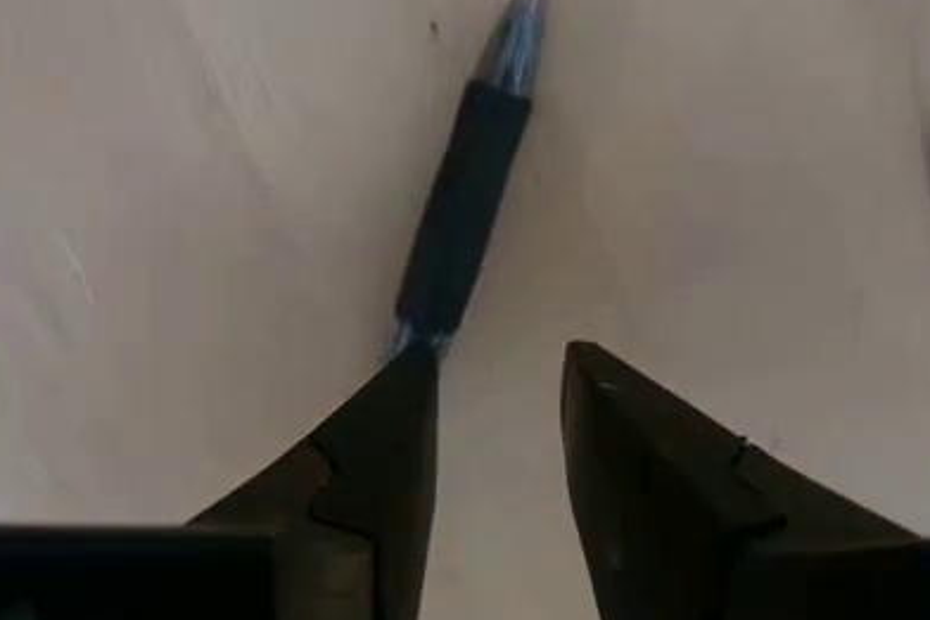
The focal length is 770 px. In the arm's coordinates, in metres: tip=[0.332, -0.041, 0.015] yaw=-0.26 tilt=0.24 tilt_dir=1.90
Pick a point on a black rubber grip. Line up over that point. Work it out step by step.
Black rubber grip: pixel (456, 226)
Spot straight below the gripper: (511, 335)
Error right in the image ≈ -0.009 m
Error up in the image ≈ 0.019 m
Image right, in the arm's axes = (cos(yaw), sin(yaw)) = (cos(-0.26), sin(-0.26)) = (0.966, -0.257)
Image up, in the arm's axes = (-sin(yaw), cos(yaw)) = (0.257, 0.966)
Move = error right × image right + error up × image up = -0.009 × (0.966, -0.257) + 0.019 × (0.257, 0.966) = (-0.004, 0.021) m
Target = tip + move = (0.332, -0.041) + (-0.004, 0.021) = (0.328, -0.020) m
Length of the move = √((-0.004)² + 0.021²) = 0.021 m
Lined up already (within 0.02 m)? 0.021 ≥ 0.02, so no
